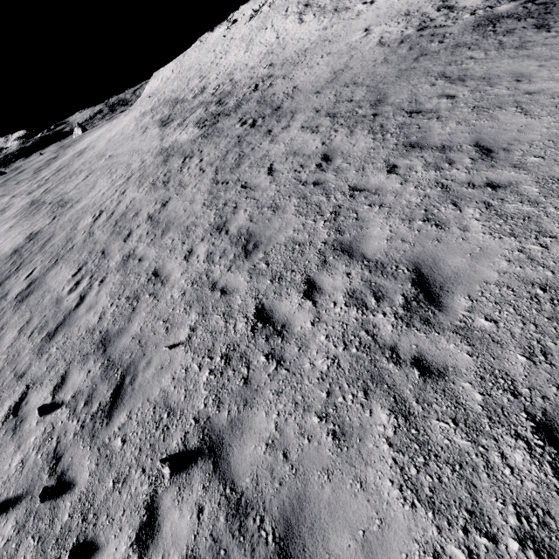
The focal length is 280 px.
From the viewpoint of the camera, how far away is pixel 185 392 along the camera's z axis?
4.74 metres

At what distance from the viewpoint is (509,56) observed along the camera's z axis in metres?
9.08

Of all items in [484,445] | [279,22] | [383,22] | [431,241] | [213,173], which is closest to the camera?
[484,445]

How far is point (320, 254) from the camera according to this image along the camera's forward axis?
19.2 feet

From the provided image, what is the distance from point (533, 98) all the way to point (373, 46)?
1289 centimetres

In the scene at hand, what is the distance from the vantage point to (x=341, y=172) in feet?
25.7

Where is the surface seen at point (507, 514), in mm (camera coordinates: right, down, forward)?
(2092, 2157, 2570)

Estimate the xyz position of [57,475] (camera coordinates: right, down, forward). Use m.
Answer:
(-3.63, 3.20, 4.56)

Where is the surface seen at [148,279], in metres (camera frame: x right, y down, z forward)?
(-3.64, 0.01, 7.73)

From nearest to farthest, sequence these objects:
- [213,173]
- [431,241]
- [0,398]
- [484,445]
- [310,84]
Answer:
[484,445]
[431,241]
[0,398]
[213,173]
[310,84]

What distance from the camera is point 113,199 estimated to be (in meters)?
14.8

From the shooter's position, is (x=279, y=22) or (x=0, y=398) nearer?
(x=0, y=398)

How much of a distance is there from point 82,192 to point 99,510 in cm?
2094

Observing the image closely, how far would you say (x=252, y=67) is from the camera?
25.7 m

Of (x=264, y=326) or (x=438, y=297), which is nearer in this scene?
(x=438, y=297)

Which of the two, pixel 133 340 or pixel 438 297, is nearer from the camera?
pixel 438 297

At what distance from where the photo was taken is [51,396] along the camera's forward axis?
5.95 metres

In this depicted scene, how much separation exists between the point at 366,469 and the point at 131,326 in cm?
571

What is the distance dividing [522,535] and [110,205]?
1694 cm

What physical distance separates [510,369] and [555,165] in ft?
14.5

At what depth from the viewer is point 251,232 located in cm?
740

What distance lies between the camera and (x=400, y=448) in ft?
10.4

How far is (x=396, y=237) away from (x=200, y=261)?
478cm
